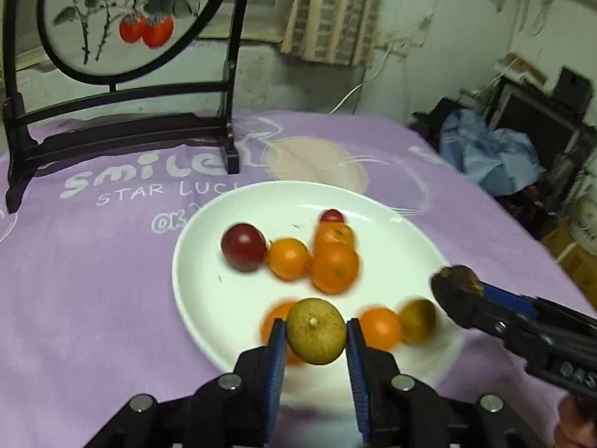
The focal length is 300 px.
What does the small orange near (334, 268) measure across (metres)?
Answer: Close to 0.04 metres.
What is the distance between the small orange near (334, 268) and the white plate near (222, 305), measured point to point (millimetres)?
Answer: Best guess: 94 millimetres.
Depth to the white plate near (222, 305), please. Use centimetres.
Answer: 22 centimetres, roughly.
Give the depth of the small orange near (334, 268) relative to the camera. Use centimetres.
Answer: It's 24 centimetres away.
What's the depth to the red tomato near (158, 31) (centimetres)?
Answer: Its depth is about 25 centimetres.
